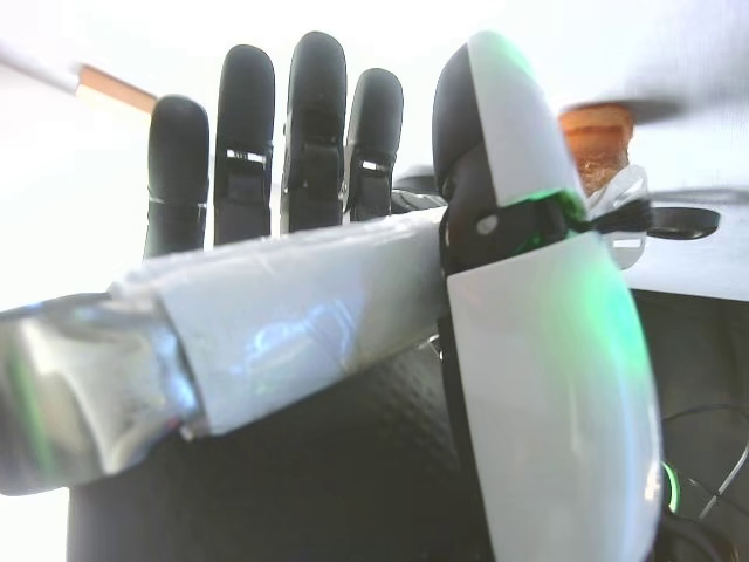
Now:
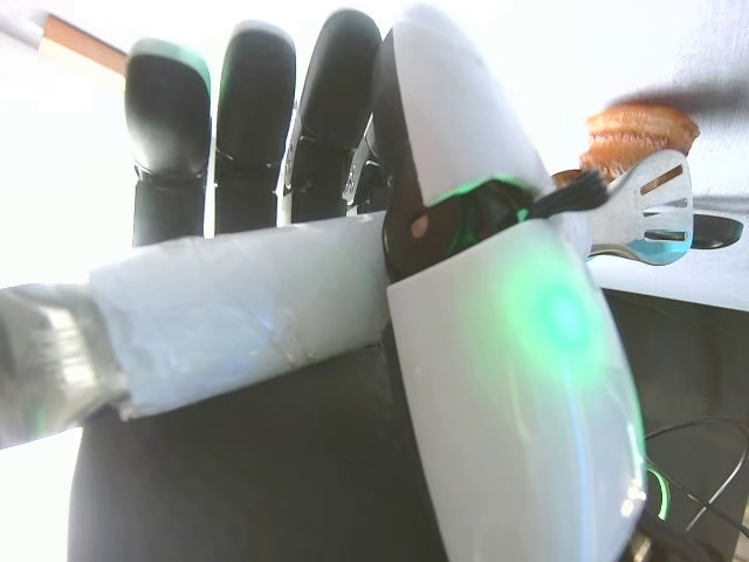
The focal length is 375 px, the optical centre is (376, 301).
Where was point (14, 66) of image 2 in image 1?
[53, 109]
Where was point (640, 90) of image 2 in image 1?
[596, 97]
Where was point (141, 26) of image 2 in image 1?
[163, 70]
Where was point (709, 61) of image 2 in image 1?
[653, 71]
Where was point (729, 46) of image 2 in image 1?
[666, 57]
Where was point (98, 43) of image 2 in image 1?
[127, 87]
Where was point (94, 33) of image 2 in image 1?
[123, 78]
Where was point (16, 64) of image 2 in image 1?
[55, 108]
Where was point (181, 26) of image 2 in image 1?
[198, 69]
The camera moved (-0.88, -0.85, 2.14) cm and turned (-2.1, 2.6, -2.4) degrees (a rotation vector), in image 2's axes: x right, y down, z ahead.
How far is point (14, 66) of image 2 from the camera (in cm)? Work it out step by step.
In image 1: (53, 109)
Lens distortion: too large to triangulate
Depth ≈ 24.3 cm
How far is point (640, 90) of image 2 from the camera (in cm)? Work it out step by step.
In image 1: (596, 97)
Lens distortion: too large to triangulate
Depth ≈ 14.5 cm
